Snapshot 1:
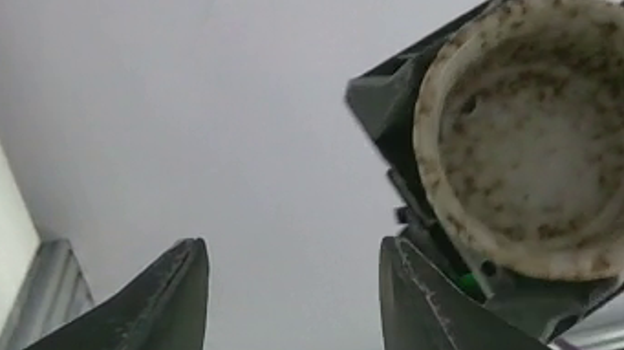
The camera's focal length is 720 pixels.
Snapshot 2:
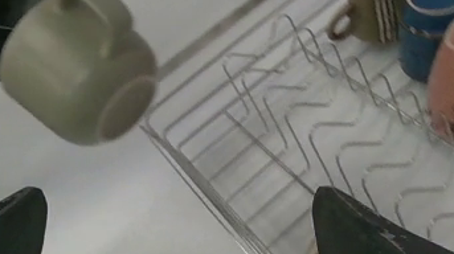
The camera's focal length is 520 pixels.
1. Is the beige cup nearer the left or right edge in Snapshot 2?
left
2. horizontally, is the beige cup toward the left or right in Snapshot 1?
right
